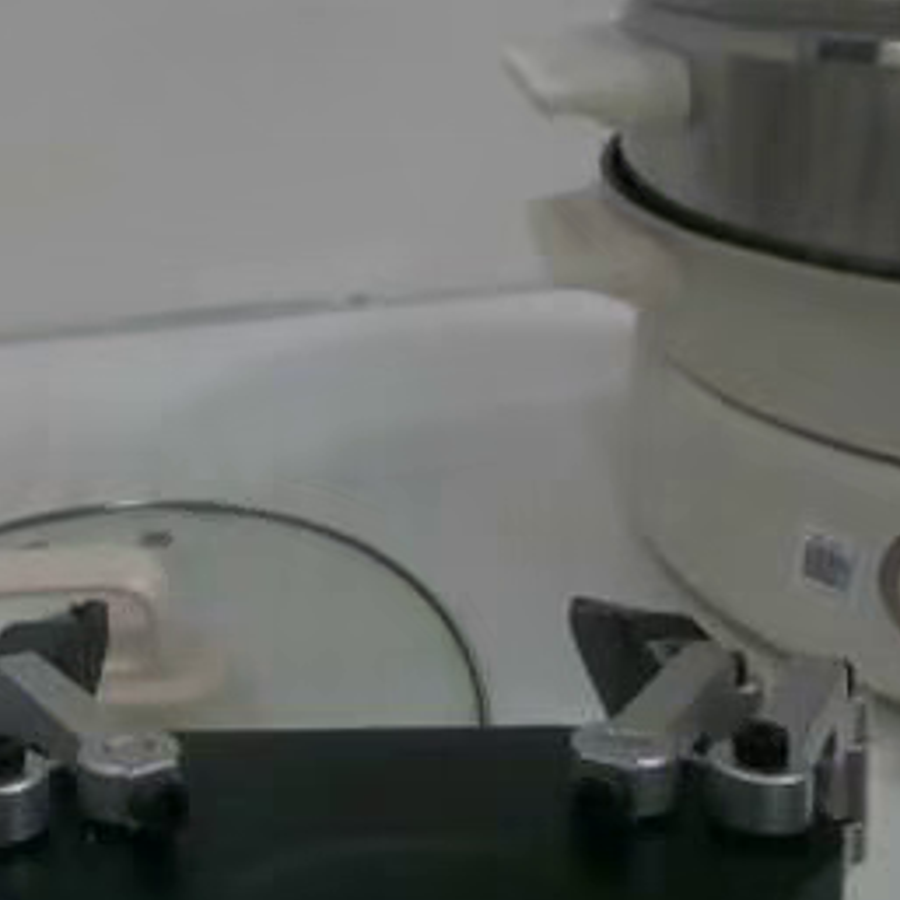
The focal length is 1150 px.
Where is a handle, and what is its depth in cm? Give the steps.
Location: (590, 71)
Edges: (513, 77), (688, 77)
Size in the image = 688 − 513 = 175 px
True size ≈ 5.6 cm
Distance = focal length × true size ÷ size in the image = 1150 × 5.6 ÷ 175 = 36.8 cm
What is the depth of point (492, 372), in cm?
61.2
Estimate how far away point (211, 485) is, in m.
0.536
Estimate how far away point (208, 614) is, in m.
0.440
